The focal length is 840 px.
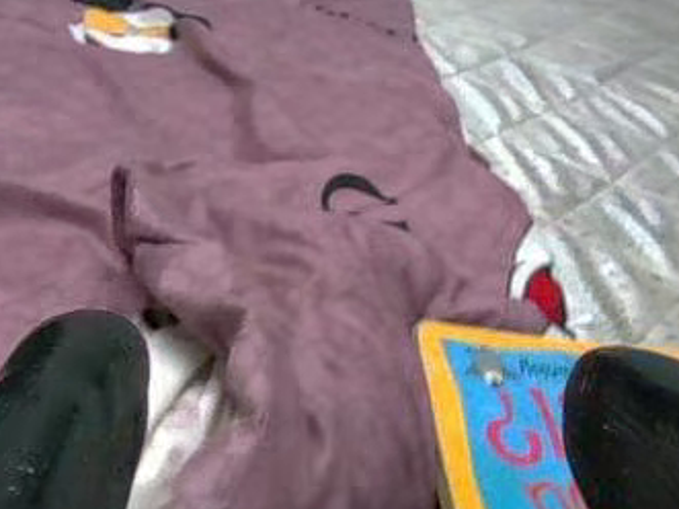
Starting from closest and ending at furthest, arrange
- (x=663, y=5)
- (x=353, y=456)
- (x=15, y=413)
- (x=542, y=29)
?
(x=15, y=413)
(x=353, y=456)
(x=542, y=29)
(x=663, y=5)

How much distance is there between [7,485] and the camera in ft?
0.21

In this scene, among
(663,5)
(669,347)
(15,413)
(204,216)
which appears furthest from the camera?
(663,5)

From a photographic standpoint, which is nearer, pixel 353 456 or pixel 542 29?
pixel 353 456

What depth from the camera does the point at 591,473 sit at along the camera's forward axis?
0.10m

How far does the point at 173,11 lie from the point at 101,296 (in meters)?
0.43

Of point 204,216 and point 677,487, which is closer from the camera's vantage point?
point 677,487

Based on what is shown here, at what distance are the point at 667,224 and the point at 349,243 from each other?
30.7 centimetres

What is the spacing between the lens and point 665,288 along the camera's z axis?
0.50m

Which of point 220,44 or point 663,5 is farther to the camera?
point 663,5

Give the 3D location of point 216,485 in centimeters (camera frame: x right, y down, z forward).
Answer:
(-3.2, 5.9, 20.9)

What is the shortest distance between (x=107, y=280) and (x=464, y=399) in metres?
0.16

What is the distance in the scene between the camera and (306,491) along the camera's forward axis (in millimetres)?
223

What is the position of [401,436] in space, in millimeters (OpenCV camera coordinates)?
(21, 64, 290)

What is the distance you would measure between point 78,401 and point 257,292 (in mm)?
216

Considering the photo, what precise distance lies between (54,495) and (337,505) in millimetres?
187

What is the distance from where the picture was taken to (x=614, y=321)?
1.527 feet

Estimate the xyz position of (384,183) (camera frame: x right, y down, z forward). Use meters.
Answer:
(0.025, -0.039, 0.474)

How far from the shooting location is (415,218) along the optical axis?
445 mm

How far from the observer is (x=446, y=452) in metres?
0.31

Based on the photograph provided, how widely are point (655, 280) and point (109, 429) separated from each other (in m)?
0.47

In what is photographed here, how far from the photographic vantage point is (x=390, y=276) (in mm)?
362

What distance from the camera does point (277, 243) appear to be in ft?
1.13
